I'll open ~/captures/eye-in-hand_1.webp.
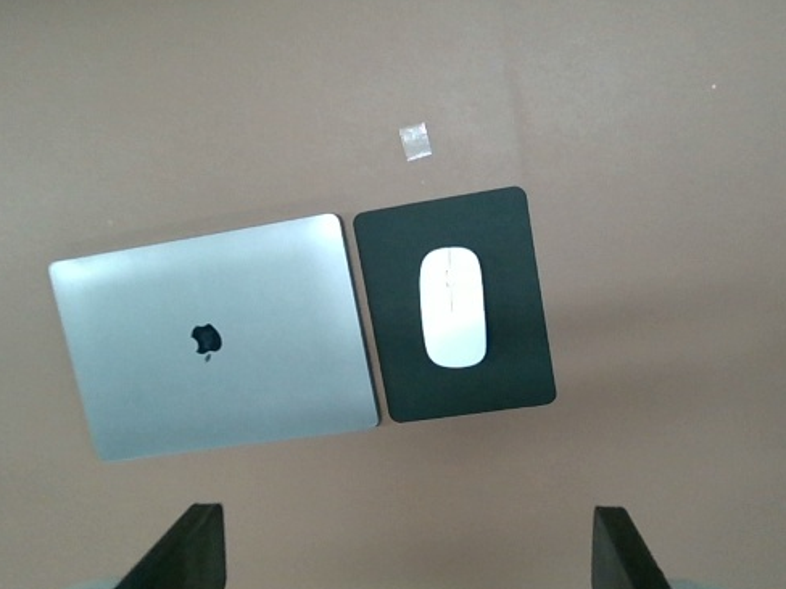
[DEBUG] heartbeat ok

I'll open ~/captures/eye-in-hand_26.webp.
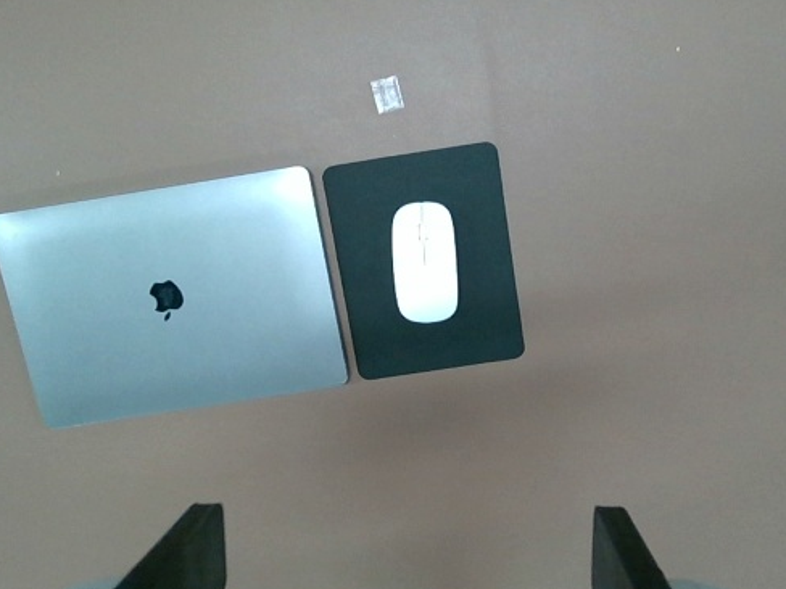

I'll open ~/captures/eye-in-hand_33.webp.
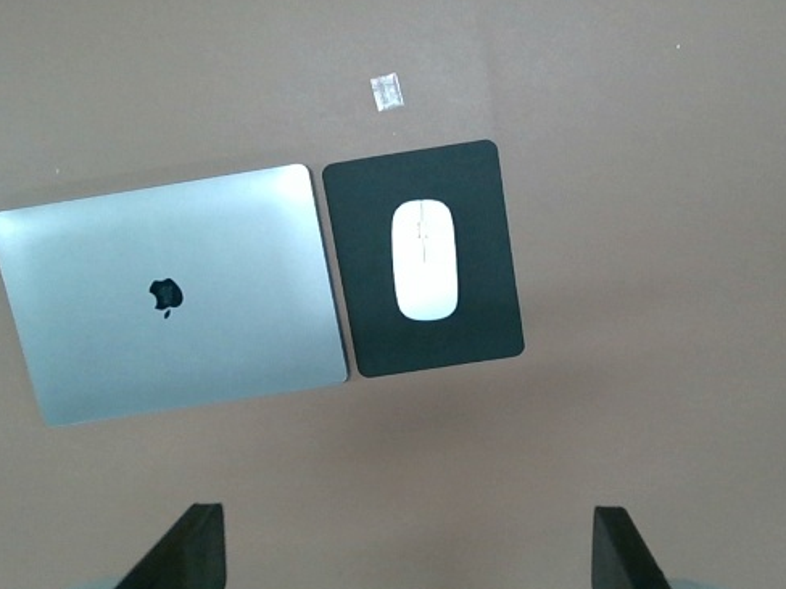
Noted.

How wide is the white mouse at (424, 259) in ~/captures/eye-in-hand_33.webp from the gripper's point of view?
6.0 cm
